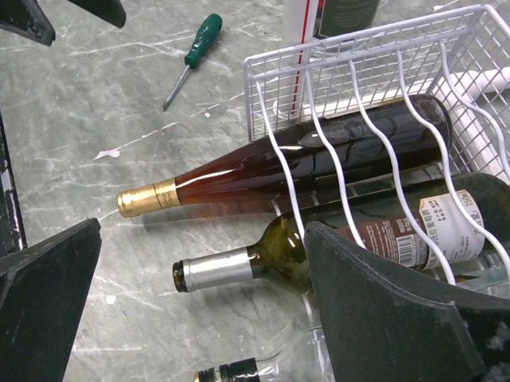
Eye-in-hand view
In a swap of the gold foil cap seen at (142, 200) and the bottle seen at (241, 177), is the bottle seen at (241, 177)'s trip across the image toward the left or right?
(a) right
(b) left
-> b
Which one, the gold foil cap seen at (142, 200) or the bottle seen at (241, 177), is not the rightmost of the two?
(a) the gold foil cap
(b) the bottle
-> a
